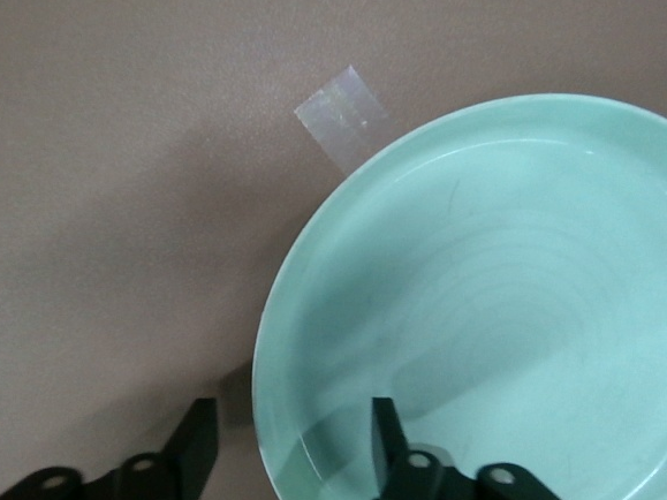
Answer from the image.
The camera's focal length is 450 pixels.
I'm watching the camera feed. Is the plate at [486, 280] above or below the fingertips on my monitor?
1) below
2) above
2) above
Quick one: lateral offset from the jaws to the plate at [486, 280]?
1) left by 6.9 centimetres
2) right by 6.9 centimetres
2) right by 6.9 centimetres
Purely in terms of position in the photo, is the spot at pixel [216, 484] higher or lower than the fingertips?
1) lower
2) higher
1) lower
